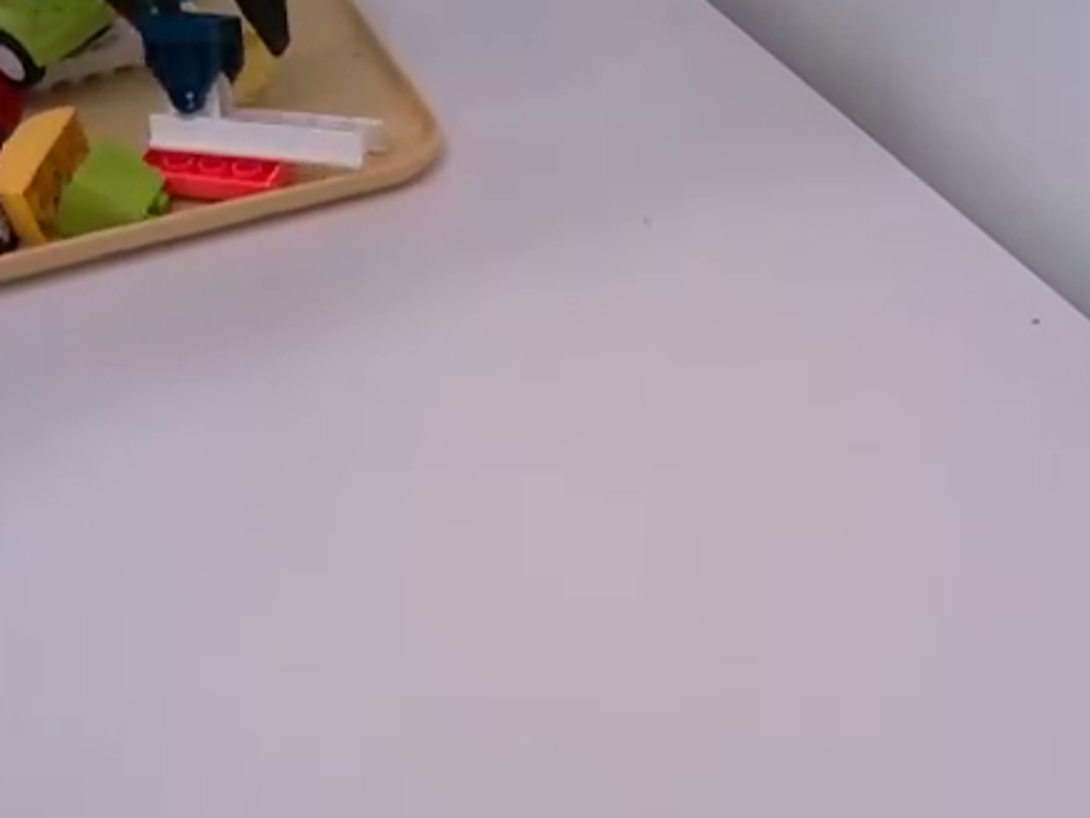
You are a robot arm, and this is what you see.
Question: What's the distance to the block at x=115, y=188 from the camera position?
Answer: 0.403 m, roughly.

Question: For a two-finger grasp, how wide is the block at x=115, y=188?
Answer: 0.040 m wide.

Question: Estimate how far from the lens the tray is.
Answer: About 0.501 m from the camera.

